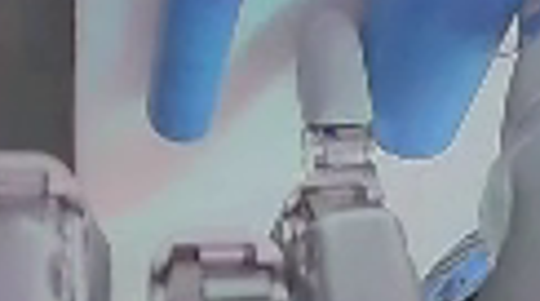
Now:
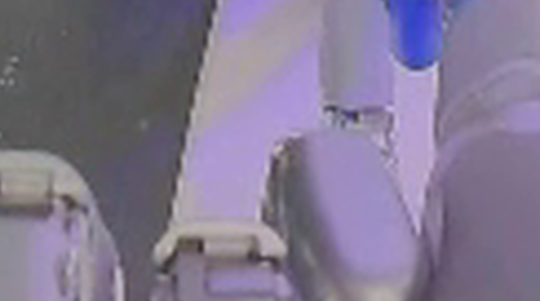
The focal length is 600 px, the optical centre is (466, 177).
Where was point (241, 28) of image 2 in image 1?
[98, 105]
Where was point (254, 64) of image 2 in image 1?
[122, 137]
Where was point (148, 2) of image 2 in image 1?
out of view
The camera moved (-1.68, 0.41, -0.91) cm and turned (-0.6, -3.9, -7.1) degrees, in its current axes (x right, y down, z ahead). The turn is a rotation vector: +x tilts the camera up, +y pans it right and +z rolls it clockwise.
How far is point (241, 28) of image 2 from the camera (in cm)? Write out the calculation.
Match in image 1: (98, 105)
Lens distortion: too large to triangulate
Depth ≈ 12.2 cm
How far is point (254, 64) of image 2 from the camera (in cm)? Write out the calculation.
Match in image 1: (122, 137)
Lens distortion: too large to triangulate
Depth ≈ 13.4 cm
